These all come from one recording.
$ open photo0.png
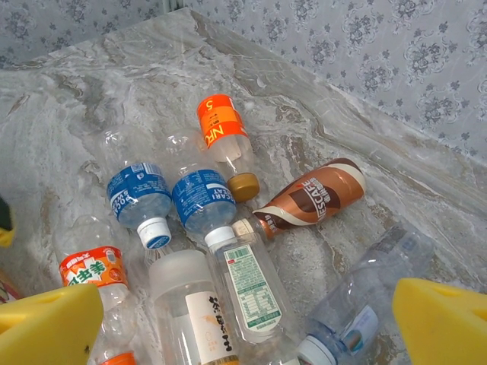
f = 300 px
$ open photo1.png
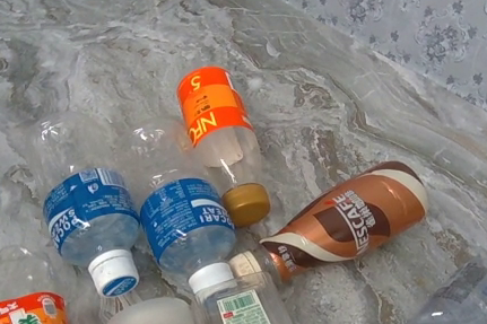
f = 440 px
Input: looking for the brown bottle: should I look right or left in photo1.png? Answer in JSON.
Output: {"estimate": "right"}
